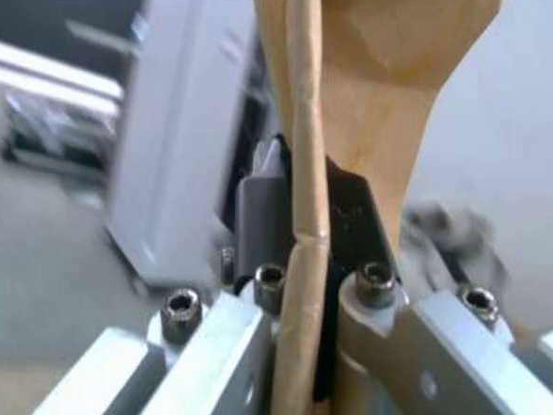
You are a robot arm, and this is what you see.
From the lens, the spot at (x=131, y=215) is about 200.3cm away.
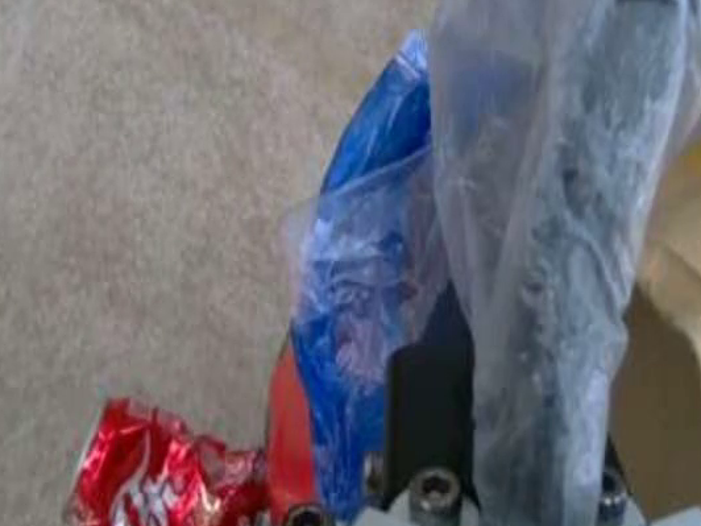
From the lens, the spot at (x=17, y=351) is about 38.2cm away.
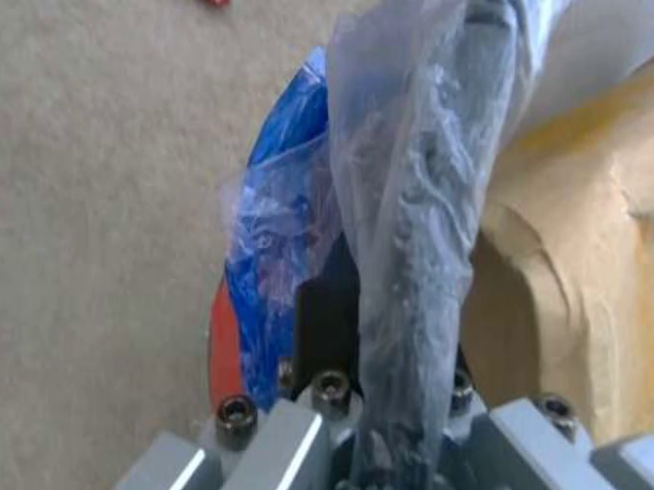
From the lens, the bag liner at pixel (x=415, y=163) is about 8.8cm away.
